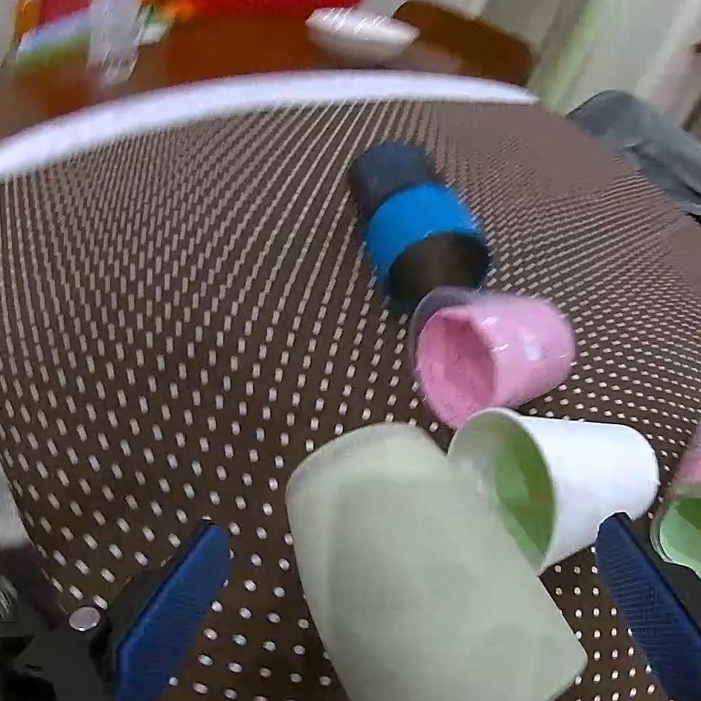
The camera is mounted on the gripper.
Query: If detections are sorted by top-left-origin y in descending order, which comes first, the white paper cup located at (552, 478) or the pink cup located at (490, 350)?
Result: the white paper cup
Query: Starting at the middle of the photo, does the path to the pink cup located at (490, 350) head away from or towards the right border?
Result: towards
Query: Pushing the pink cup located at (490, 350) leftward: does that bring it nearer the image centre?
Result: yes
